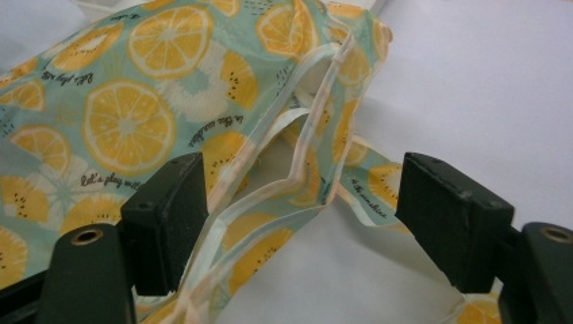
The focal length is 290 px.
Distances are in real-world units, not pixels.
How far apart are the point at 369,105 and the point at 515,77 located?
4.54 inches

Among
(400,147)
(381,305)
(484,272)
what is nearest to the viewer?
(484,272)

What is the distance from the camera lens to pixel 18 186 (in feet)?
0.577

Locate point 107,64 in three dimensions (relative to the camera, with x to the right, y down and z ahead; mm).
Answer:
(-109, -61, 179)

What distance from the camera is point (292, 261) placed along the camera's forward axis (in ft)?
0.593

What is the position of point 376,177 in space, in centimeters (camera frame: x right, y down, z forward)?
(6.1, 1.0, 19.7)

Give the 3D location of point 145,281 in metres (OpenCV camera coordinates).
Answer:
(-0.035, 0.029, 0.072)

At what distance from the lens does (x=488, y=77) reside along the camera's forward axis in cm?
23.3

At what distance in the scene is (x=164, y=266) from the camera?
71 millimetres

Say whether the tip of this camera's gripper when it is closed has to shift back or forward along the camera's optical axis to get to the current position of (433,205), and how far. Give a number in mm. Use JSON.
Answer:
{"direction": "back", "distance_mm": 27}

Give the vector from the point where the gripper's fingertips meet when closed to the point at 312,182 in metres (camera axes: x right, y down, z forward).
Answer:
(0.007, 0.003, 0.054)

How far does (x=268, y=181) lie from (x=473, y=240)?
150mm

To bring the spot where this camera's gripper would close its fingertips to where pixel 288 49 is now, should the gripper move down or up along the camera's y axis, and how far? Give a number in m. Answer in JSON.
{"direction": "up", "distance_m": 0.074}

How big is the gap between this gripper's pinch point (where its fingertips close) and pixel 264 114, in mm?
68

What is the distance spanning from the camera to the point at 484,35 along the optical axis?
0.257 metres

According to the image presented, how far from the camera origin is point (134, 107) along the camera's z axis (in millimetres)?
176

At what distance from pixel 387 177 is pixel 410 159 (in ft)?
0.340

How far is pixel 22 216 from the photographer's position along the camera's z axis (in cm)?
17.4

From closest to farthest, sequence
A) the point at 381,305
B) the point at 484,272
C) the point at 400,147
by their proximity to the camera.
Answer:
1. the point at 484,272
2. the point at 381,305
3. the point at 400,147

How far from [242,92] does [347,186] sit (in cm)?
9.1

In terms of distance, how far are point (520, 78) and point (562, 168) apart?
8.1 cm

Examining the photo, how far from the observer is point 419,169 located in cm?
9.1

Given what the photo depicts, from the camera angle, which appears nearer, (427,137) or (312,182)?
(312,182)

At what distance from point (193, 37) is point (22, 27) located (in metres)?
0.368

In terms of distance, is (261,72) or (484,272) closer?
(484,272)

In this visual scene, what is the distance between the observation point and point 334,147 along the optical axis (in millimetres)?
171

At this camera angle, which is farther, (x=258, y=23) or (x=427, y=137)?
(x=427, y=137)
